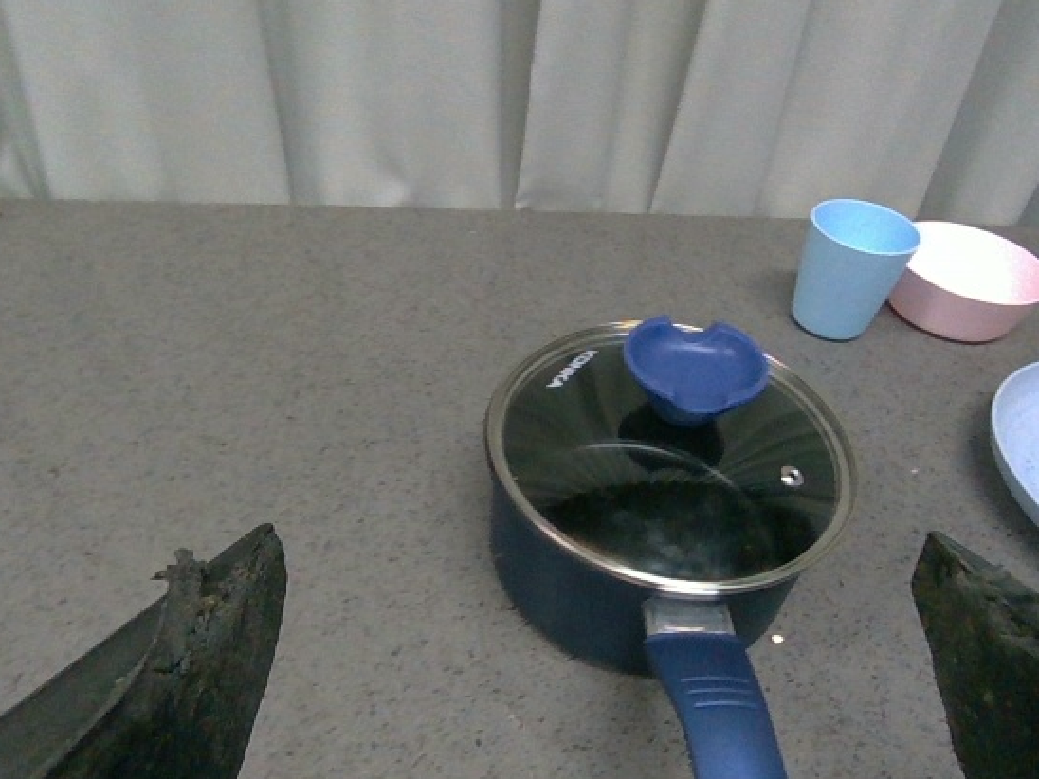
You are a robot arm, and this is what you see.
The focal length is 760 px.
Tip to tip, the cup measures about 104mm.
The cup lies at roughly 532mm from the camera.
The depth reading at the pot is 296mm.
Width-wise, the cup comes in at 65mm.
